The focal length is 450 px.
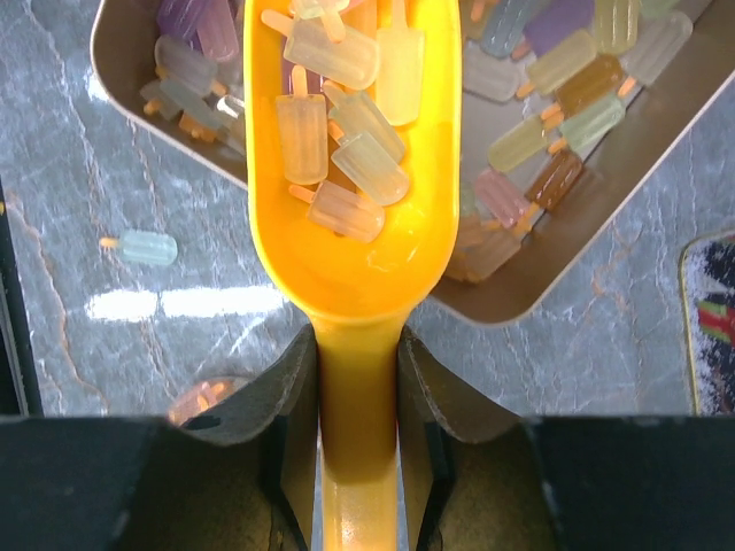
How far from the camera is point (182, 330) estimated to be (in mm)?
231

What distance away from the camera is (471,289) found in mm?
217

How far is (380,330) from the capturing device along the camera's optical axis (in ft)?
0.399

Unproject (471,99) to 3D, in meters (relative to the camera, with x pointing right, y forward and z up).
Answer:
(0.050, 0.212, 0.084)

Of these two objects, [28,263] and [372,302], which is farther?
[28,263]

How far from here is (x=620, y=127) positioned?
0.678 feet

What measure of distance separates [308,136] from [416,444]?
9.2cm

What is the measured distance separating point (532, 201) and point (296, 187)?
0.135 metres

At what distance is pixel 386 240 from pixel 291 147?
39mm

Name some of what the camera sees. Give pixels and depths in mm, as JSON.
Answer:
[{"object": "yellow scoop", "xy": [396, 258], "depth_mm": 132}]

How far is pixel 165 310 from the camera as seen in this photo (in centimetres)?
22.9

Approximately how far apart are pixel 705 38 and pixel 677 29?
1.6cm

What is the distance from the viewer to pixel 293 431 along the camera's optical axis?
0.254ft

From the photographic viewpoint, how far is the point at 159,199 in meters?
0.218

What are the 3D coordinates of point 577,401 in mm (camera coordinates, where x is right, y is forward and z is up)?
(119, 250, -70)

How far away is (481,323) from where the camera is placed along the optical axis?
186 millimetres
